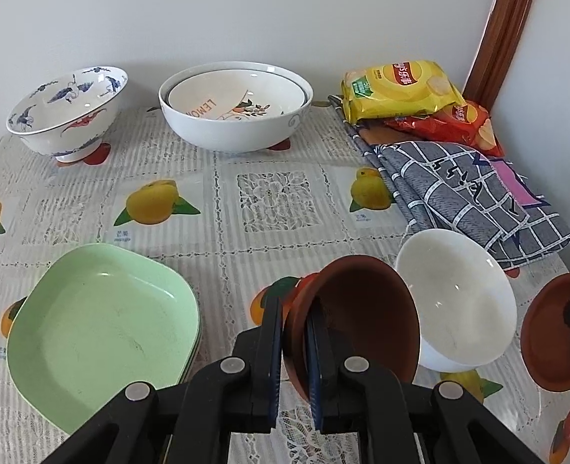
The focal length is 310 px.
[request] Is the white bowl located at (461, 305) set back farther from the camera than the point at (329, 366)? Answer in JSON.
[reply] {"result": true}
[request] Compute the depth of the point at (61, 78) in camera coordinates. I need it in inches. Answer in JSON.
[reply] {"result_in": 13}
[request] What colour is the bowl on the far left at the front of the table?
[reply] It is pale green.
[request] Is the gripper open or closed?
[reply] Partly open.
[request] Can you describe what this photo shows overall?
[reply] Several bowls sit on a table covered with a fruit-patterned cloth, near a window. A folded patterned cloth and some shiny packets lie toward the back right. A black gripper reaches in from the bottom, with its fingers at the rim of one of the bowls.
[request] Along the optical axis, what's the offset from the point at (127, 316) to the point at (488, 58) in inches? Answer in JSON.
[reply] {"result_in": 10}
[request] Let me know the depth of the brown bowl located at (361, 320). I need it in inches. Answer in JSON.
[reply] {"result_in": 5}
